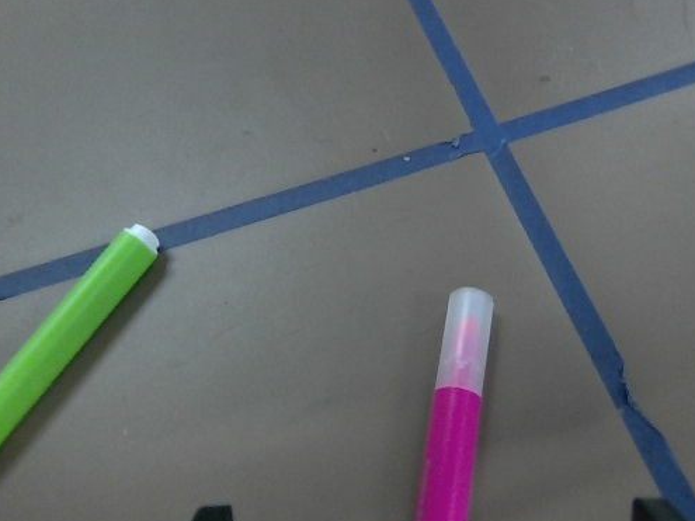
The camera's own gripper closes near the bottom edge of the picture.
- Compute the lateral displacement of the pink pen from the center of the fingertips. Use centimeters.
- 0.7cm to the right.
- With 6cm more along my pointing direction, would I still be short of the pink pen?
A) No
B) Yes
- A) No
